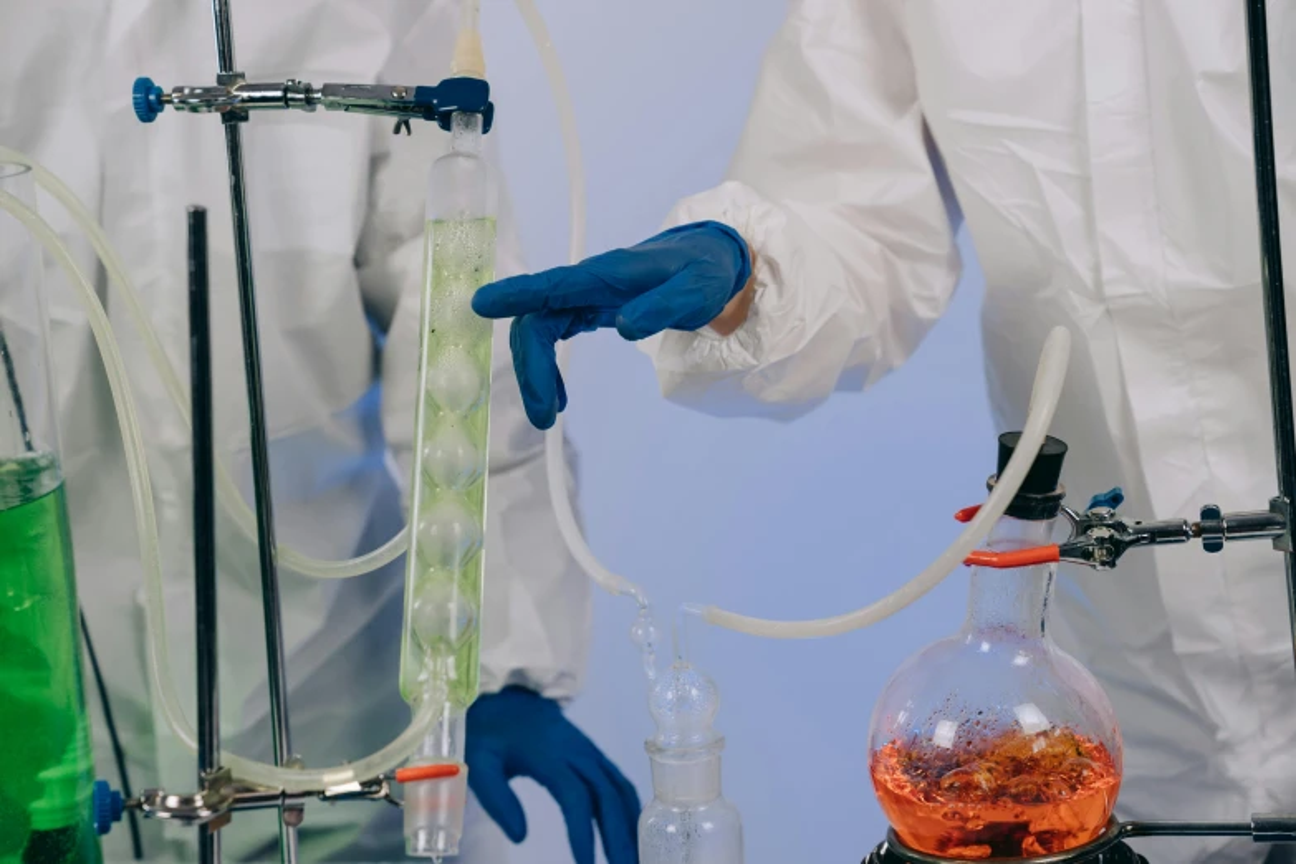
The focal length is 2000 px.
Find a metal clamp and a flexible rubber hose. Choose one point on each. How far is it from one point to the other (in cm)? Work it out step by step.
Metal clamp: at (325, 96), depth ≈ 111.4 cm
Flexible rubber hose: at (969, 533), depth ≈ 105.2 cm
Gap in the image plane ≈ 42.2 cm
Depth gap = 111.4 - 105.2 = 6.2 cm
Distance = √(gap in the image plane² + depth gap²) = √(42.2² + 6.2²) = 42.7 cm
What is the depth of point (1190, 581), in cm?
141.0
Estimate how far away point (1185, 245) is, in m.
1.42
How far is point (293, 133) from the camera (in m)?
1.67
